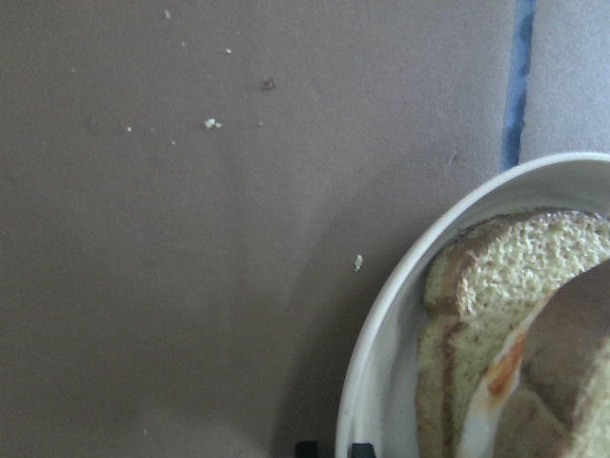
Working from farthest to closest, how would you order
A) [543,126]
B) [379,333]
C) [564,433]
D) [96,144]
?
[543,126]
[379,333]
[96,144]
[564,433]

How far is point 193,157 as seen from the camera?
0.14 meters

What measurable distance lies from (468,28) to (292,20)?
0.240ft

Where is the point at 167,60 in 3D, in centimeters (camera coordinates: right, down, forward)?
(-4.3, -5.4, 13.9)

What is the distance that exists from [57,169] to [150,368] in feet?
0.22

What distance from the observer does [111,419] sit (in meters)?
0.14

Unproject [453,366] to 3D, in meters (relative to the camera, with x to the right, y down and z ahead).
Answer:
(0.049, 0.045, 0.148)

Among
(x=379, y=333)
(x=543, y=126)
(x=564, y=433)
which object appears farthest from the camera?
(x=543, y=126)

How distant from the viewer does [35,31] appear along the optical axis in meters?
0.13

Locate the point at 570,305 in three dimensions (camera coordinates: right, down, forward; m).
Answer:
(0.073, 0.020, 0.122)

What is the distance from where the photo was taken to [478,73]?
17.7cm

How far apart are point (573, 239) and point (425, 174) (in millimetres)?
60

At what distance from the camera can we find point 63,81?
5.13 inches

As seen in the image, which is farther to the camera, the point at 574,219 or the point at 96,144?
the point at 574,219

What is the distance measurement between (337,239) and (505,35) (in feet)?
0.36

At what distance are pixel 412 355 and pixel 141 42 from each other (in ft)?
0.46

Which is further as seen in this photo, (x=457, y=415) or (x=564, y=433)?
(x=457, y=415)

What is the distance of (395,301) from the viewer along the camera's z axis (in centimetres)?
15.9

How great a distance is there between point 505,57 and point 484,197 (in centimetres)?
6.3

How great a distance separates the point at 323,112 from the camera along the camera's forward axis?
0.16 meters

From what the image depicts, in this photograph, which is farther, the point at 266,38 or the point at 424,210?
the point at 424,210

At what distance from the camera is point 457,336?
0.489 feet

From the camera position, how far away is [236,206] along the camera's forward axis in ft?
0.49
